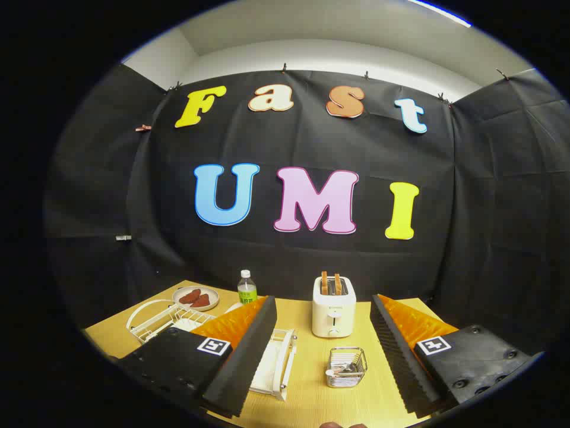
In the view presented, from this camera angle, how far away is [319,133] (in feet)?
2.676

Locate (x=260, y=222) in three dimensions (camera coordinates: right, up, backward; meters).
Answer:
(-0.105, -0.037, -0.814)

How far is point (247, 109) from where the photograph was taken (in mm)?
854

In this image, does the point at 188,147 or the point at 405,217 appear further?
the point at 188,147

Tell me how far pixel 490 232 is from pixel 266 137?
120.5cm

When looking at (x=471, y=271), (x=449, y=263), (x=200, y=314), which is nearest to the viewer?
(x=200, y=314)

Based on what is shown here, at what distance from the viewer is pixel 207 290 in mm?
723

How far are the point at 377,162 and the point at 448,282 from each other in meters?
0.836

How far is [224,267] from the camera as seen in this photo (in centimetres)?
83.7

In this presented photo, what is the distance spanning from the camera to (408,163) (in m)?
0.781

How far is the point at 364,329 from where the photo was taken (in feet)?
1.572

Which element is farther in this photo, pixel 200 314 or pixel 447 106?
pixel 447 106

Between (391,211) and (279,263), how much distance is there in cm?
56.2

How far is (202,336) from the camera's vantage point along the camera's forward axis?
0.238 ft

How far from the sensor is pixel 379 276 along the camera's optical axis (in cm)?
76.7

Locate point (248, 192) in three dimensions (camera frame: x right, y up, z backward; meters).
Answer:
(-0.159, 0.103, -0.822)

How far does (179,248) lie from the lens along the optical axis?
0.864 meters

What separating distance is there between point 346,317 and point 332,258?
0.373 metres

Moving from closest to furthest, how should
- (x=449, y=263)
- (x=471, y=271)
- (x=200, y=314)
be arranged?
1. (x=200, y=314)
2. (x=471, y=271)
3. (x=449, y=263)

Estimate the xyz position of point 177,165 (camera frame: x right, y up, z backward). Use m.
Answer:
(-0.575, 0.285, -0.873)

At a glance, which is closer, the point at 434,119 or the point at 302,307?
the point at 302,307

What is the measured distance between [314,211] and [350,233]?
18.4cm

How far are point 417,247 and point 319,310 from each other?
2.103 ft
